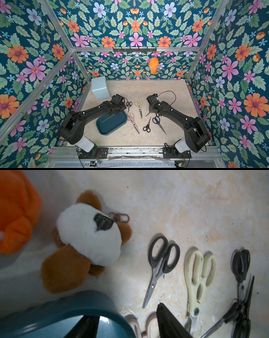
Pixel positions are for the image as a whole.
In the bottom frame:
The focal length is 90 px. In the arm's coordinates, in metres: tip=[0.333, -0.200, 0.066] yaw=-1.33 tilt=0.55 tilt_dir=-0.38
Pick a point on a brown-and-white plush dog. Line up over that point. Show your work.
Brown-and-white plush dog: pixel (86, 238)
Spot straight below the gripper: (119, 289)
Error right in the picture: about -0.040 m
Error up in the picture: about 0.065 m
Picture right, in the arm's axes = (cos(yaw), sin(yaw)) = (cos(-1.33), sin(-1.33)) = (0.238, -0.971)
Picture up, in the arm's axes = (-sin(yaw), cos(yaw)) = (0.971, 0.238)
Move = error right * picture right + error up * picture up = -0.040 * (0.238, -0.971) + 0.065 * (0.971, 0.238) = (0.054, 0.054) m
Goal = tip + move = (0.333, -0.200) + (0.054, 0.054) = (0.387, -0.146) m
Length of the move = sqrt(0.054^2 + 0.054^2) = 0.076 m
Lined up to begin with (within 0.02 m)? 0.076 >= 0.02, so no
